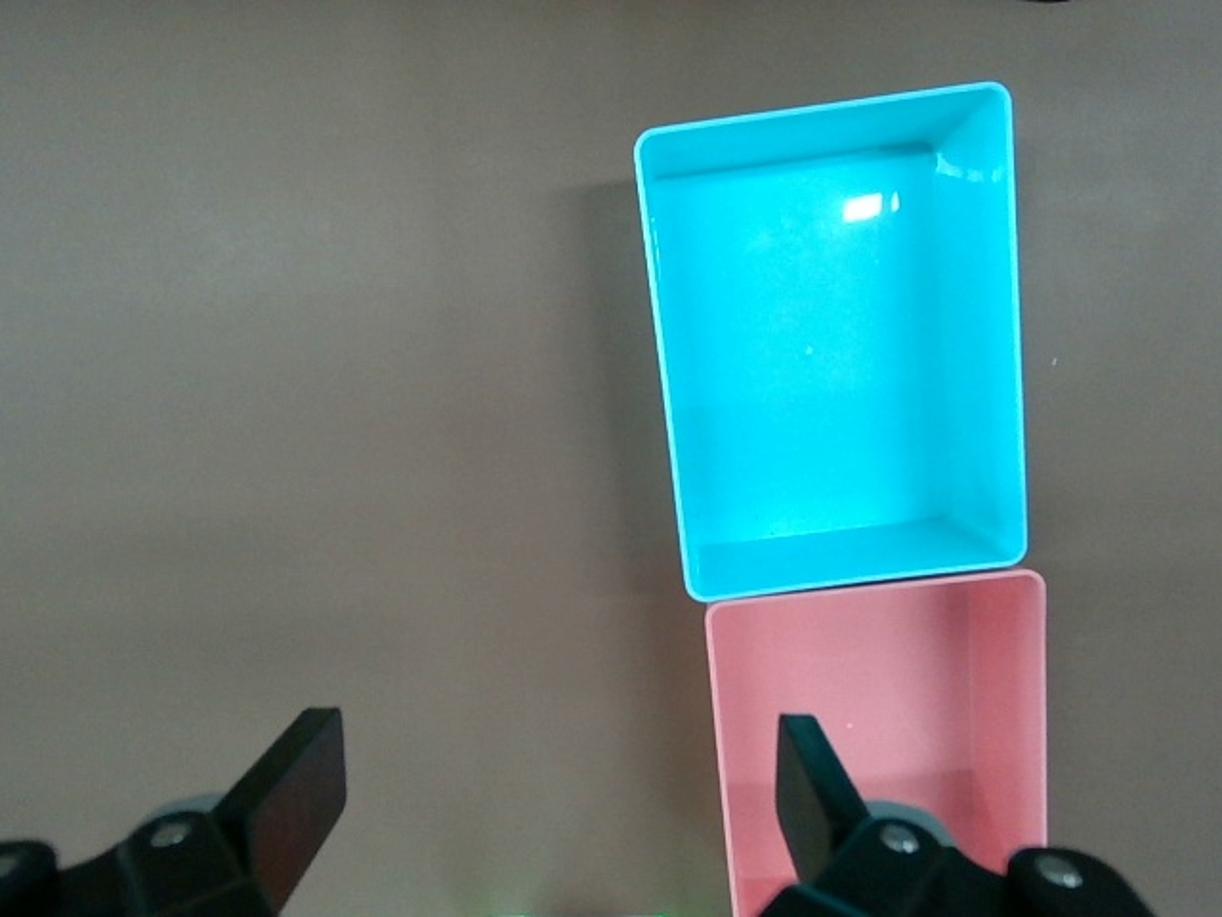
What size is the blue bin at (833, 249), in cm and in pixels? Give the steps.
Actual span ≈ 32.0 cm
Opposite edges: (820, 105), (873, 580)
Span in the image = √((873 − 820)² + (580 − 105)²) = 478 px
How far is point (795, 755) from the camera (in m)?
0.131
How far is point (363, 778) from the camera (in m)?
0.662
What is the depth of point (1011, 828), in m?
0.590
